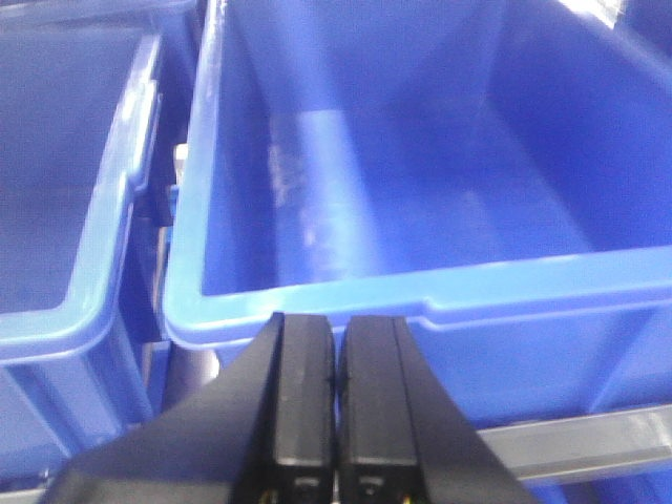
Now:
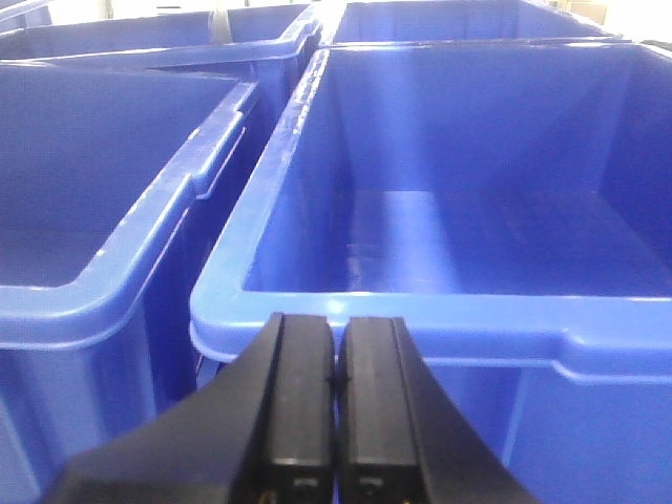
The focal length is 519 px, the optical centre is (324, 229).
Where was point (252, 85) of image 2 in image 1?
[156, 39]
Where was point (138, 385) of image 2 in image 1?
[124, 359]
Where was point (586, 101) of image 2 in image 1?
[472, 14]
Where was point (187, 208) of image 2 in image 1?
[130, 204]
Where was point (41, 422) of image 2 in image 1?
[55, 402]
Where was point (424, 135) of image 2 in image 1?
[329, 58]
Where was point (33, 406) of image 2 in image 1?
[47, 393]
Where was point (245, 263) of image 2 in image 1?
[198, 267]
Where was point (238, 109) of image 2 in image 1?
[151, 76]
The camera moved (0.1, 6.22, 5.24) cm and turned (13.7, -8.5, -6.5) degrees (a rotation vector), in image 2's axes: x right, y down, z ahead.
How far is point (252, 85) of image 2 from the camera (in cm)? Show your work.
Match in image 1: (156, 39)
Lens distortion: small
Without the rotation = (156, 39) rotated by (-13.7, 8.5, 6.5) degrees = (259, 163)
Disparity in y = 163 - 85 = 78 px
Pixels from centre = 163 - 229 = -66 px
Depth = (focal length * move down - pixels from centre * move ahead) / disparity = (519 * 6.22 - (-66) * 5.24) / 78 = (3228.18 - (-345.84)) / 78 = 3574.02 / 78 = 45.8 cm
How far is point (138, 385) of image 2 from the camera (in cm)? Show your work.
Match in image 1: (124, 359)
Lens distortion: small
Without the rotation = (124, 359) rotated by (-13.7, 8.5, 6.5) degrees = (174, 471)
Disparity in y = 471 - 385 = 86 px
Pixels from centre = 471 - 229 = 242 px
Depth = (focal length * move down - pixels from centre * move ahead) / disparity = (519 * 6.22 - 242 * 5.24) / 86 = (3228.18 - 1268.08) / 86 = 1960.1 / 86 = 22.8 cm
